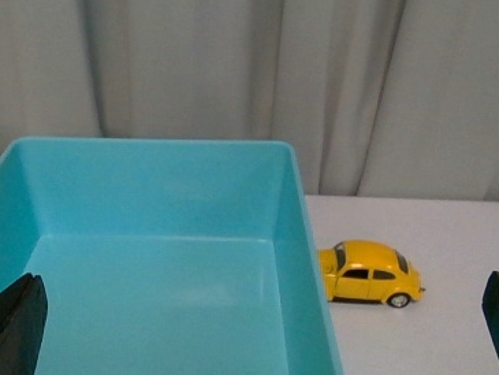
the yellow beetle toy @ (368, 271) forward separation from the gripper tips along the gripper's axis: 26 centimetres
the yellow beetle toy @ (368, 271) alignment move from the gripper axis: right by 12 centimetres, then down by 22 centimetres
